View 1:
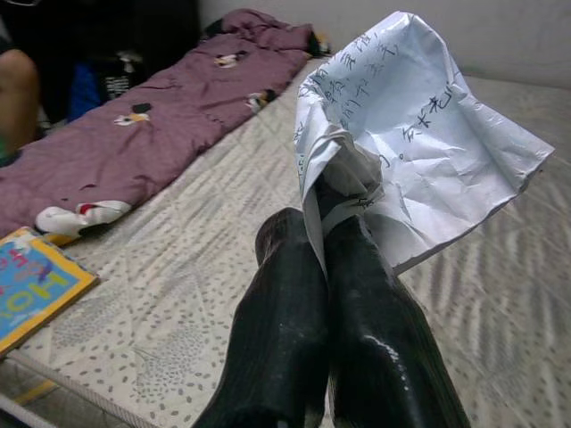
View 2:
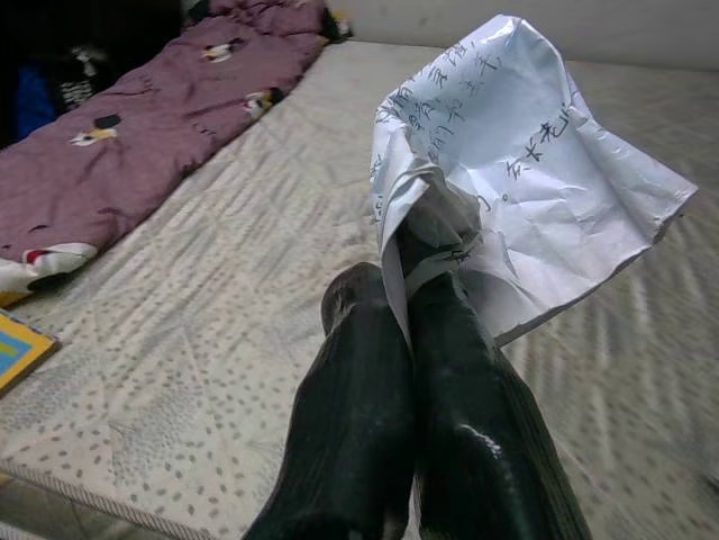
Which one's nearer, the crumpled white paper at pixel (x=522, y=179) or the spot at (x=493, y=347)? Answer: spot at (x=493, y=347)
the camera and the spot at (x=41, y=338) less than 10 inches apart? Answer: nope
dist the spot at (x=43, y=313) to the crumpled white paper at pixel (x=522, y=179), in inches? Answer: 25.8
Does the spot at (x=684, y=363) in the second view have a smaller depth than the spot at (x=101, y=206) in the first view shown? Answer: yep
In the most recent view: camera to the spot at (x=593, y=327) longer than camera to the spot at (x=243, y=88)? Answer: nope
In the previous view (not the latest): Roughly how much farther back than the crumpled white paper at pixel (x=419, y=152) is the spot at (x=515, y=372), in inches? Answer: 13.0
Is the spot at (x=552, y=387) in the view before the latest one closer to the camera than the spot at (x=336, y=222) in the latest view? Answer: yep
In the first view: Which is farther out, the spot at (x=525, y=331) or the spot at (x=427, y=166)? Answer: spot at (x=525, y=331)
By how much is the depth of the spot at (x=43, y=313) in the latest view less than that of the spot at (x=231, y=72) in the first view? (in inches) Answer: 21.7
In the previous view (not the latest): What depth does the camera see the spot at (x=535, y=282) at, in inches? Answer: 21.7
